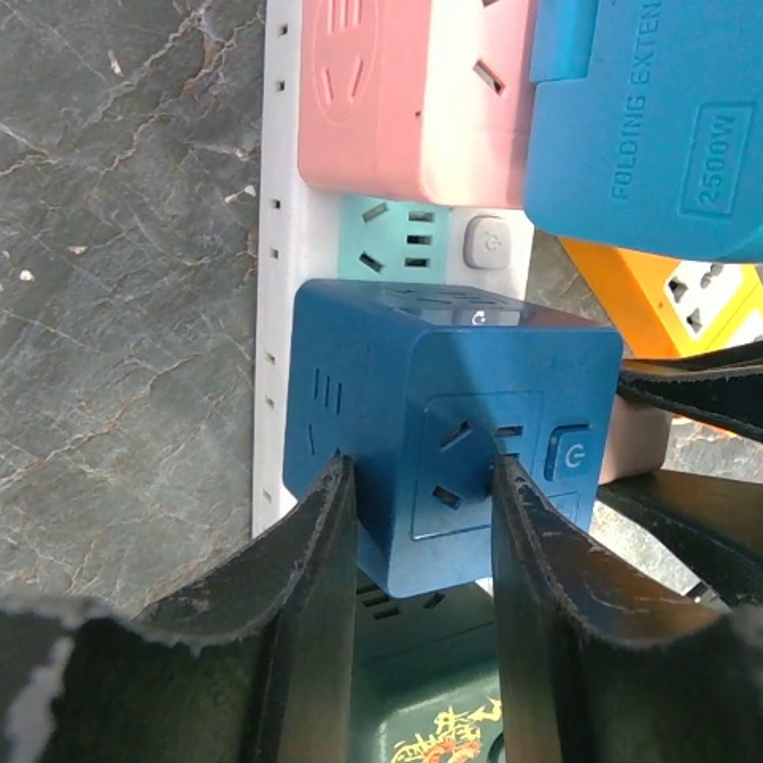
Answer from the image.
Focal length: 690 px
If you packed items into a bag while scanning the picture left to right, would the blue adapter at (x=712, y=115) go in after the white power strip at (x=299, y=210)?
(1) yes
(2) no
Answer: (1) yes
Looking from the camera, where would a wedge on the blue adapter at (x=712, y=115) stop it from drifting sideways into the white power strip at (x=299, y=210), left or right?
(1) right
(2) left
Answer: (2) left
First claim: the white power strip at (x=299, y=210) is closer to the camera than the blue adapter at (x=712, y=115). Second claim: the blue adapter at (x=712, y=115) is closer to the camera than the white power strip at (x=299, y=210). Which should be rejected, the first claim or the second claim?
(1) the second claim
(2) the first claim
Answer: (2) the first claim
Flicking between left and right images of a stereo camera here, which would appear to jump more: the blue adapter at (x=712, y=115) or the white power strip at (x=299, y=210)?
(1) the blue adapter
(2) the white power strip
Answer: (1) the blue adapter
